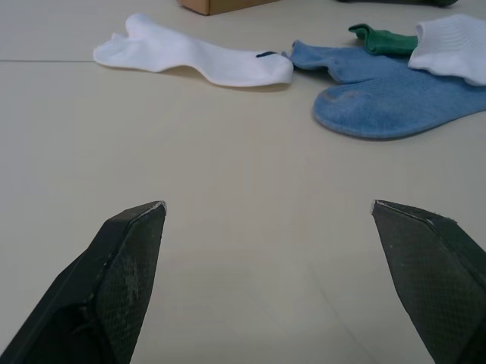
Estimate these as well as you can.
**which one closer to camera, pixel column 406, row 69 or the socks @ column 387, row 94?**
The socks @ column 387, row 94, I think.

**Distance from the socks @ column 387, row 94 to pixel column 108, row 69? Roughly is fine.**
My estimate is 25 centimetres.

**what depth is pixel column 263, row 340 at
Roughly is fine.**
10 centimetres or so.

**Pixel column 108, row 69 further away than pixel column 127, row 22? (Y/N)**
N

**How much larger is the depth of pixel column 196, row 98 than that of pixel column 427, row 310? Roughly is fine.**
I'd say 16 centimetres.

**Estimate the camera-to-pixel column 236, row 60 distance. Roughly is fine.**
It's roughly 30 centimetres from the lens.

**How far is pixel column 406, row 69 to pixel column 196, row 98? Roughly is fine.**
Straight line: 20 centimetres.

